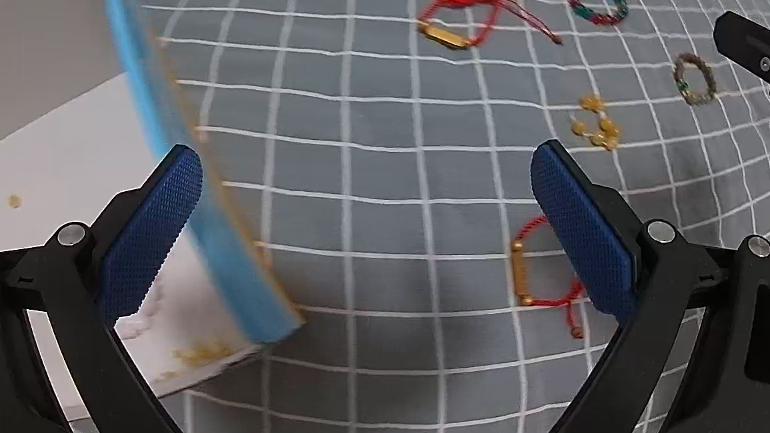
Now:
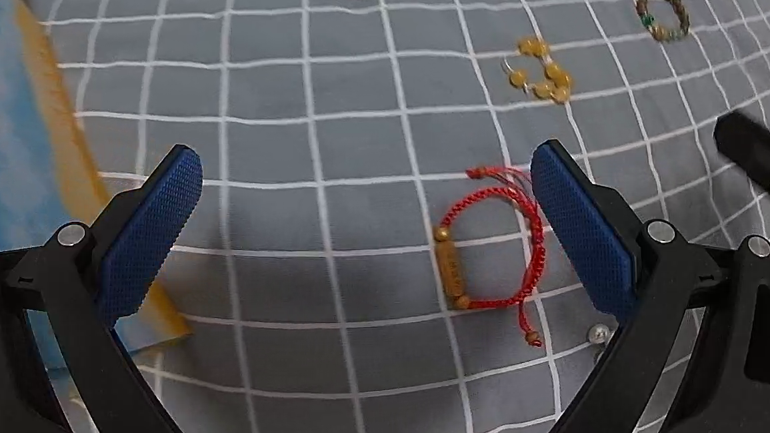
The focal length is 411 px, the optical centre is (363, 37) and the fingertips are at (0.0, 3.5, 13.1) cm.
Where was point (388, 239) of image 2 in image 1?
[476, 248]
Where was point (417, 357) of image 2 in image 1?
[490, 342]
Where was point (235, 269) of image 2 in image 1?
[352, 268]
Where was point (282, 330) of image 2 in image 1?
[387, 317]
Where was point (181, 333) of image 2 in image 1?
[302, 322]
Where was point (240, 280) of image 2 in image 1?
[355, 276]
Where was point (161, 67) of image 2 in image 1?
[287, 95]
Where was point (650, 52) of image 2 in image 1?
[682, 112]
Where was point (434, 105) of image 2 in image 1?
[516, 145]
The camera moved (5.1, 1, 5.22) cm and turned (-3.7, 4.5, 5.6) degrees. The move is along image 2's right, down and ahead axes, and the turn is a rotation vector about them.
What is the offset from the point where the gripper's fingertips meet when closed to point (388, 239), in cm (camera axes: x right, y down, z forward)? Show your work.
Match in image 1: (476, 248)
Lens distortion: too large to triangulate
Depth by eye ≈ 18.2 cm
Right of the camera ≈ 1.2 cm
Down from the camera ≈ 9.8 cm
From the fingertips = (right, down, depth) − fingertips = (1.2, 9.8, 18.2) − (0.0, 3.5, 13.1) = (1.2, 6.3, 5.1) cm
Is that point where the fingertips would close? no
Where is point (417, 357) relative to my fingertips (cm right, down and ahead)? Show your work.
Match in image 1: (490, 342)
Lens distortion: too large to triangulate
Depth by eye ≈ 14.7 cm
Right of the camera ≈ 2.5 cm
Down from the camera ≈ 15.0 cm
From the fingertips = (right, down, depth) − fingertips = (2.5, 15.0, 14.7) − (0.0, 3.5, 13.1) = (2.5, 11.5, 1.6) cm
Is that point where the fingertips would close? no
